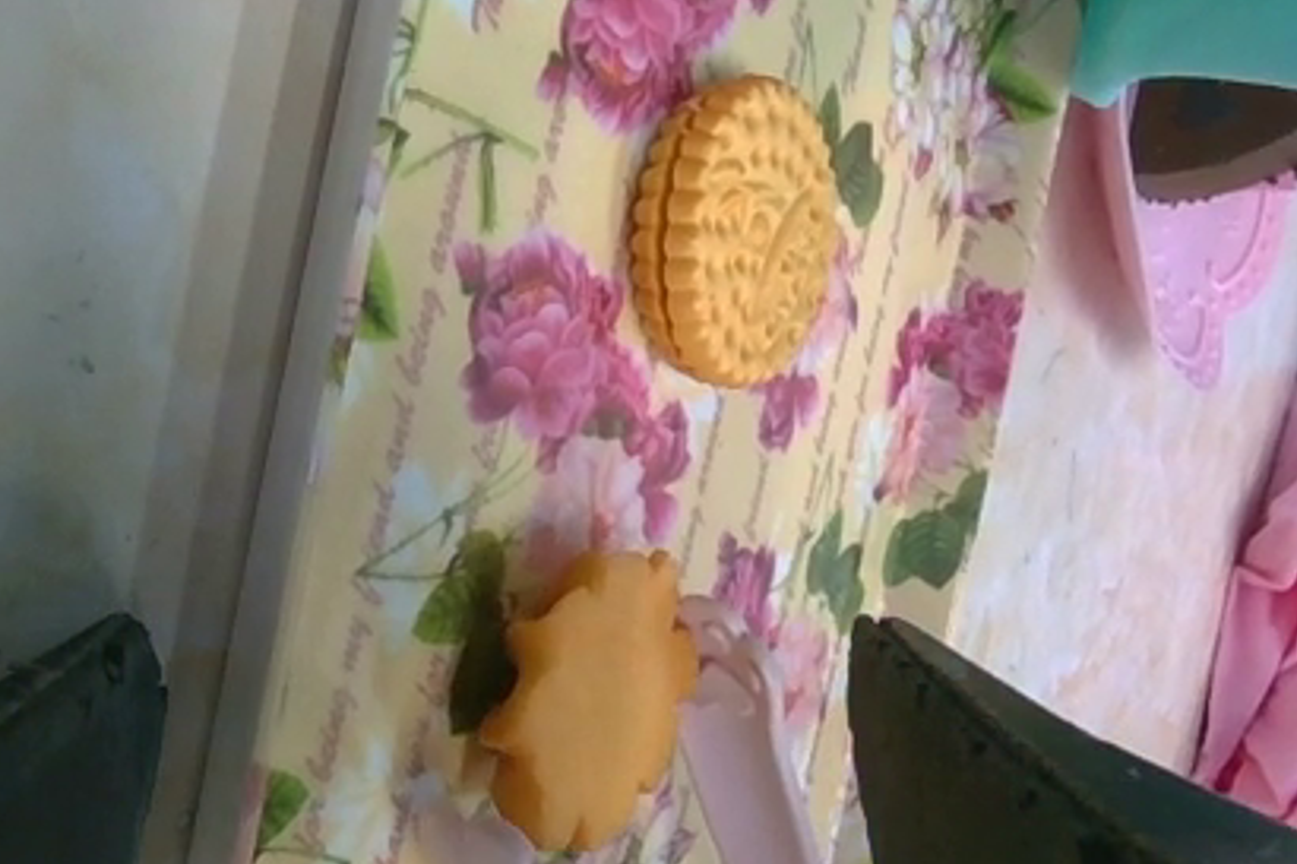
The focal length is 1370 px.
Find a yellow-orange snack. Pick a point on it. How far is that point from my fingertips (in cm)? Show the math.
Where the fingertips would meet: at (496, 649), depth ≈ 14.9 cm
Yellow-orange snack: at (580, 732), depth ≈ 19.3 cm
Forward = object depth − fingertip depth = 19.3 − 14.9 = 4.4 cm
Right of the fingertips ≈ 1.2 cm
Down from the fingertips ≈ 1.7 cm
Straight-line distance = √(forward² + right² + down²) = √(4.4² + 1.2² + 1.7²) = 4.9 cm
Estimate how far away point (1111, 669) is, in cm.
50.9
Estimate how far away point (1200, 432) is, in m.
0.562
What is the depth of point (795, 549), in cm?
26.7
